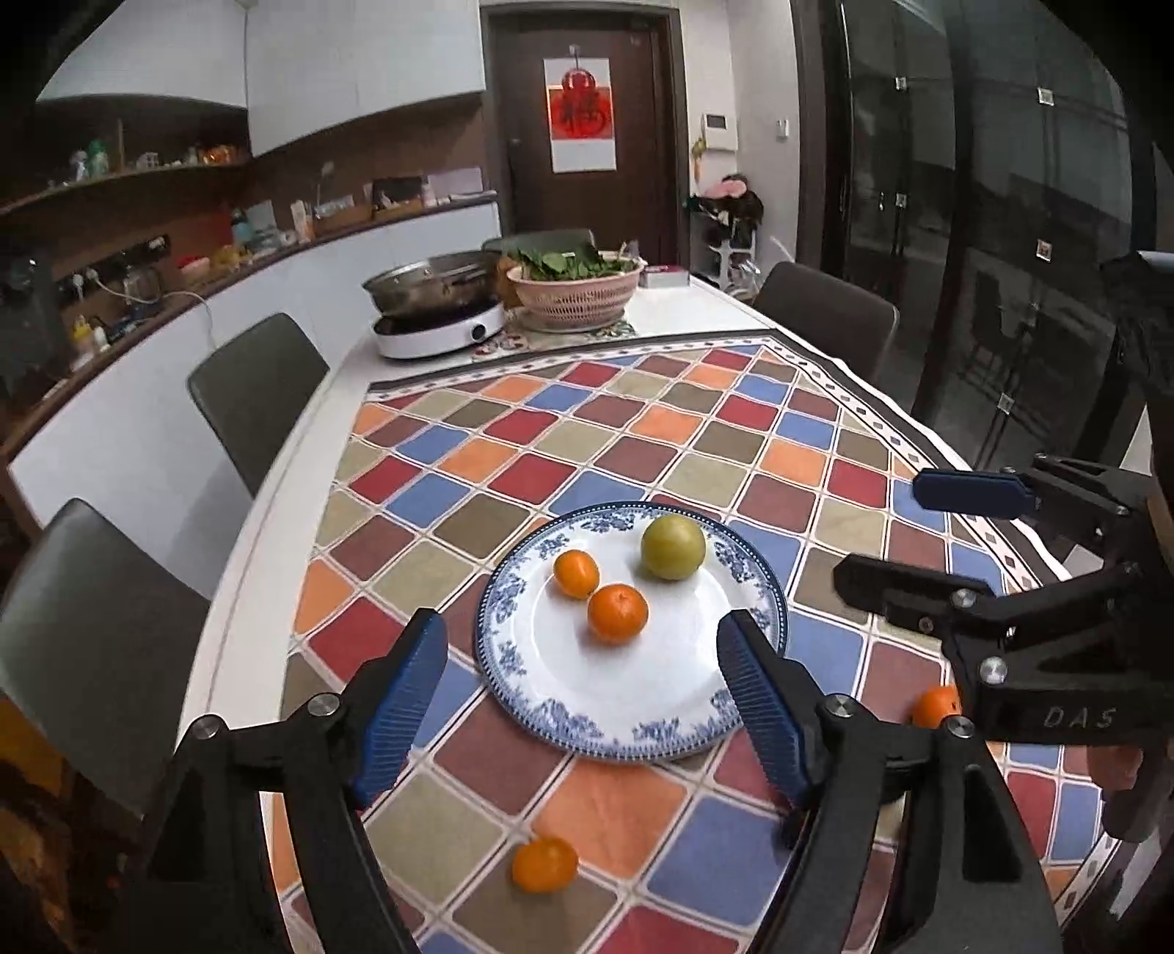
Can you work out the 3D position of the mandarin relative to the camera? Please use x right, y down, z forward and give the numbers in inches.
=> [-0.7, 7.1, 6.7]
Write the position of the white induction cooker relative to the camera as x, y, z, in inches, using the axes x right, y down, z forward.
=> [-9.1, -11.6, 27.1]
